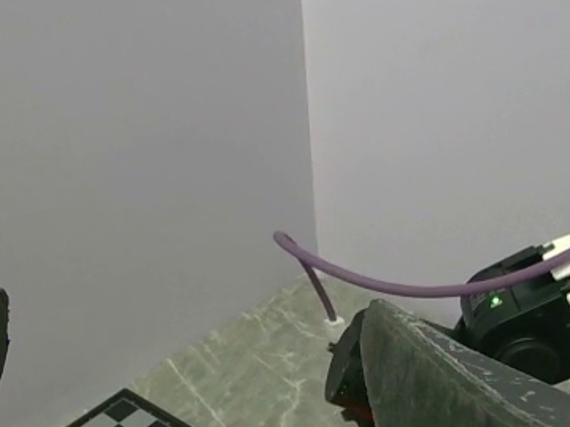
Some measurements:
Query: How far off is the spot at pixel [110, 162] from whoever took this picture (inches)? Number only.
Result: 30.8
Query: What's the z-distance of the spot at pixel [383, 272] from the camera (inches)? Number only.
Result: 42.2
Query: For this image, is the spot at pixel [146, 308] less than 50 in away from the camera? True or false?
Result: True
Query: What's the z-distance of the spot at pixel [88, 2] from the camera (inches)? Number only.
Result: 28.2
